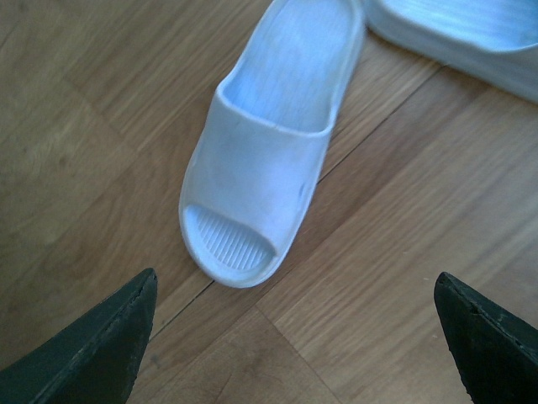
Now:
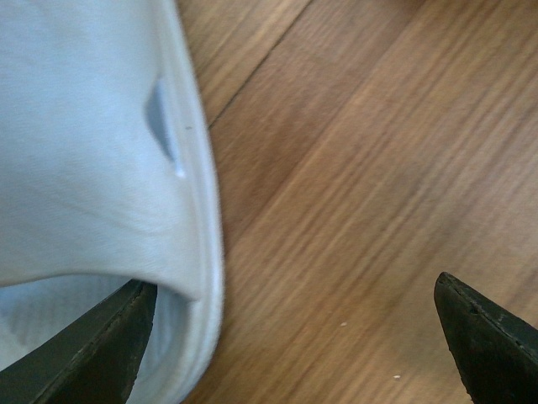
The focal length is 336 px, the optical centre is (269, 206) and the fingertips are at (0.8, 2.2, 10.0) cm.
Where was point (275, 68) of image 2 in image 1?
[390, 125]
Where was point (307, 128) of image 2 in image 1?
[401, 158]
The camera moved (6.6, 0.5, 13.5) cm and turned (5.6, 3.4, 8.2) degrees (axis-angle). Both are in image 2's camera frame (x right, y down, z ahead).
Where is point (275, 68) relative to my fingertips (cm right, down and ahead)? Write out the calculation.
Same point in image 1: (390, 125)
Lens distortion: small
Corrected for the turn = (390, 125) rotated by (-5.6, -3.4, -8.2) degrees = (356, 146)
Disparity in x = 356 - 275 = 81 px
Pixels from centre = 356 - 269 = 87 px
Depth = (focal length * move right - pixels from centre * move ahead) / disparity = (336 * 6.6 - 87 * 13.5) / 81 = (2217.6 - 1174.5) / 81 = 1043.1 / 81 = 12.9 cm
Right of the camera = (x - centre x) * depth / focal length = (275 - 269) * 12.9 / 336 = 0.2 cm
Down from the camera = (y - centre y) * depth / focal length = (68 - 206) * 12.9 / 336 = -5.3 cm
From the fingertips = (right, down, depth) - fingertips = (0.2, -5.3, 12.9) - (0.8, 2.2, 10.0) = (-0.6, -7.5, 2.9) cm
If I closed now, would that point be between the fingertips? no
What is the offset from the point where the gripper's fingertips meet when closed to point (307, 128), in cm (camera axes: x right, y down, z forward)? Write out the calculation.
Same point in image 1: (401, 158)
Lens distortion: small
Corrected for the turn = (401, 158) rotated by (-5.6, -3.4, -8.2) degrees = (372, 175)
Disparity in x = 372 - 307 = 65 px
Pixels from centre = 372 - 269 = 103 px
Depth = (focal length * move right - pixels from centre * move ahead) / disparity = (336 * 6.6 - 103 * 13.5) / 65 = (2217.6 - 1390.5) / 65 = 827.1 / 65 = 12.7 cm
Right of the camera = (x - centre x) * depth / focal length = (307 - 269) * 12.7 / 336 = 1.4 cm
Down from the camera = (y - centre y) * depth / focal length = (128 - 206) * 12.7 / 336 = -2.9 cm
From the fingertips = (right, down, depth) - fingertips = (1.4, -2.9, 12.7) - (0.8, 2.2, 10.0) = (0.6, -5.1, 2.7) cm
If I closed now, would that point be between the fingertips? no
